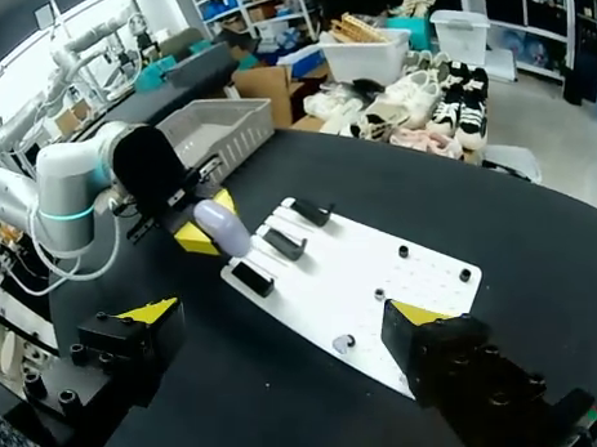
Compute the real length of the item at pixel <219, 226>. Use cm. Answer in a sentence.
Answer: I'd say 5.7 centimetres.
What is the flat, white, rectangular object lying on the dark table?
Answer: A board with pegs
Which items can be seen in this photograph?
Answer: A robot arm, a white board with black pegs, a grey plastic crate, several shoes, storage bins and cardboard boxes are in view.
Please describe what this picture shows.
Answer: A white robot arm holds a smooth, pale purple object above a white board on a dark table, with shoes and storage containers in the background.
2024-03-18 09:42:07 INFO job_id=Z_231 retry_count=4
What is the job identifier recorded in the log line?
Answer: Z_231
